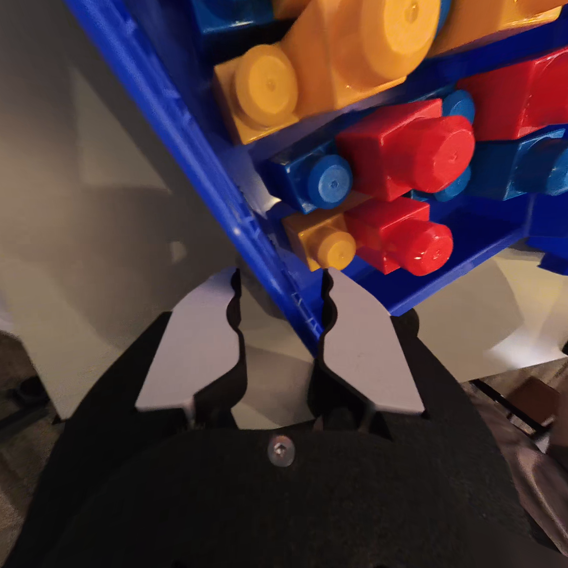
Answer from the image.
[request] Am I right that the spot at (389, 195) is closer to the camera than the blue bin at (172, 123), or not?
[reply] Nope.
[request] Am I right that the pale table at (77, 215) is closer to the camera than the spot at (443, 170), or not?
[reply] Nope.
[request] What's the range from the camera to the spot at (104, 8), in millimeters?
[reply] About 52 mm.
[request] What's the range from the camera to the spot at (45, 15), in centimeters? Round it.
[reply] About 11 cm.
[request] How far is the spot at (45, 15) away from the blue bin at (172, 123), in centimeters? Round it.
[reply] About 12 cm.
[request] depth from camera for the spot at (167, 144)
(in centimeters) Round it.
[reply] About 6 cm.
